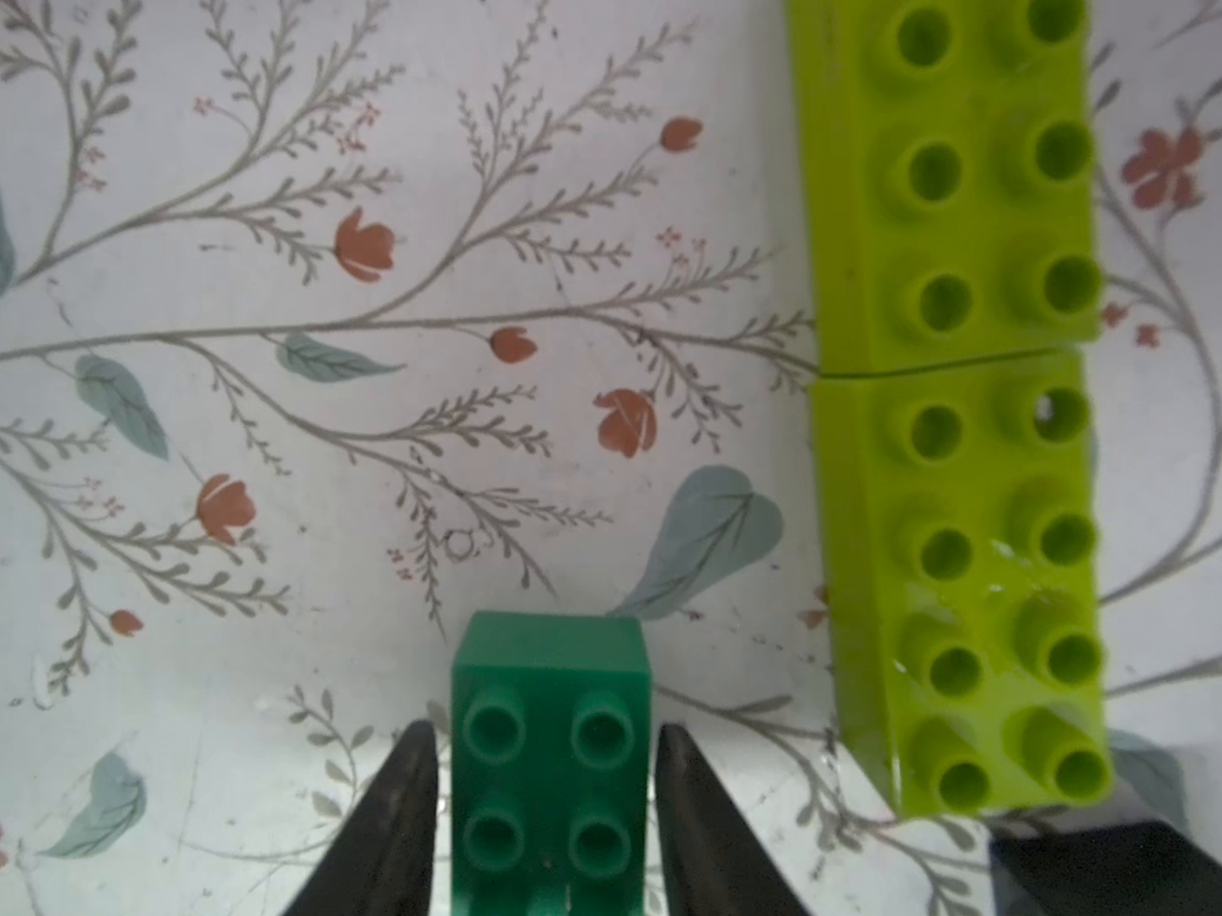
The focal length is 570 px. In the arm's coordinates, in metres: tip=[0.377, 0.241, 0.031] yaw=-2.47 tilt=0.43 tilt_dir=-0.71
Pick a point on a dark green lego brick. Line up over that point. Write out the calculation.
Dark green lego brick: at (549, 784)
Where the gripper would land: (550, 760)
Error right in the image ≈ 0.001 m
Error up in the image ≈ 0.004 m
Image right, in the arm's axes = (cos(yaw), sin(yaw)) = (cos(-2.47), sin(-2.47)) = (-0.783, -0.622)
Image up, in the arm's axes = (-sin(yaw), cos(yaw)) = (0.622, -0.783)
Move = error right × image right + error up × image up = 0.001 × (-0.783, -0.622) + 0.004 × (0.622, -0.783) = (0.002, -0.004) m
New position = tip + move = (0.377, 0.241) + (0.002, -0.004) = (0.379, 0.237) m
Distance to move = √(0.002² + (-0.004)²) = 0.004 m
Lined up to begin with (within 0.02 m)? 0.004 < 0.02, so yes
